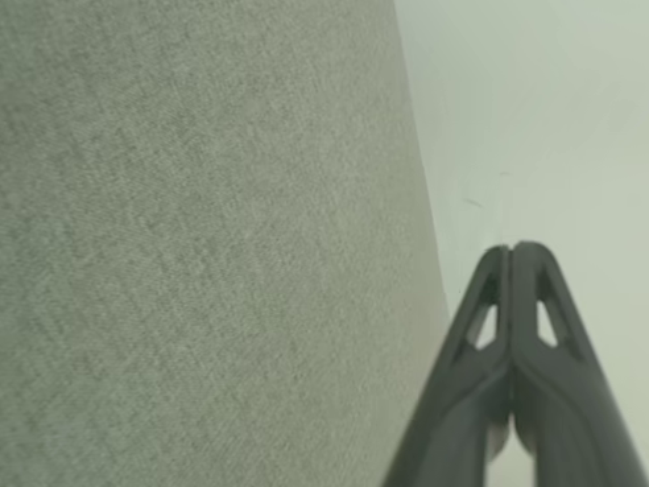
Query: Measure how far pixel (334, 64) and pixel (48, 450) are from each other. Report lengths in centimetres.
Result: about 23.9 cm
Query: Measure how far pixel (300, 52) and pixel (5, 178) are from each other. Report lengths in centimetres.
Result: about 17.3 cm
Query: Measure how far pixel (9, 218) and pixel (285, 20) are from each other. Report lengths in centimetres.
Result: about 17.2 cm
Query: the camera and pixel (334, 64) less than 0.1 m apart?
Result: no
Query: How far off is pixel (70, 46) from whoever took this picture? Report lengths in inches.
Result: about 7.2 in
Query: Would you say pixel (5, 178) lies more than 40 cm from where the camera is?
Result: no
